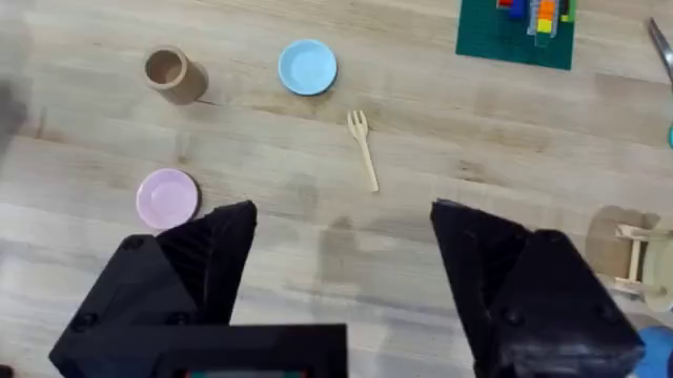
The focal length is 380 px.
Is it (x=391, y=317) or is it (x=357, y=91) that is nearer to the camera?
(x=391, y=317)

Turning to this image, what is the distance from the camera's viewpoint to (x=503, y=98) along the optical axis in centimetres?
52.8

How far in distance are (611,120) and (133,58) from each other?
665 millimetres

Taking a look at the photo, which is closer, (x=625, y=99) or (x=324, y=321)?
(x=324, y=321)

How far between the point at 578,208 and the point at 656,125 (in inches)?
6.40

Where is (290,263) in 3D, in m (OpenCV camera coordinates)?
(-0.065, 0.103, 0.498)

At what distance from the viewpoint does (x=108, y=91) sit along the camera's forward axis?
0.53 meters

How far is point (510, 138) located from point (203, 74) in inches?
16.89

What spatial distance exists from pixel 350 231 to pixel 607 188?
0.35 metres

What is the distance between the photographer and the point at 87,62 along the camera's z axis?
20.97 inches

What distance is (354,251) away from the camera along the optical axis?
500mm

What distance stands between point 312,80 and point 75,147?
1.091ft

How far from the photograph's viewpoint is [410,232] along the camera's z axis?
1.653 ft

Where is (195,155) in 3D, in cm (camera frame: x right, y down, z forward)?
(-19.6, -3.7, 51.6)

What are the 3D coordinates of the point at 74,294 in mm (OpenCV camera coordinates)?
(-342, 143, 492)

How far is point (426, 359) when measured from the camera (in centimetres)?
48.3

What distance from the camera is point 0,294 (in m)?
0.49

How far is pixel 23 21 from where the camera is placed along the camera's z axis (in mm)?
540

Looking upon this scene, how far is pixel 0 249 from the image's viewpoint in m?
0.50

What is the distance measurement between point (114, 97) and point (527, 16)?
585 millimetres

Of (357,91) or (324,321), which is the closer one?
(324,321)
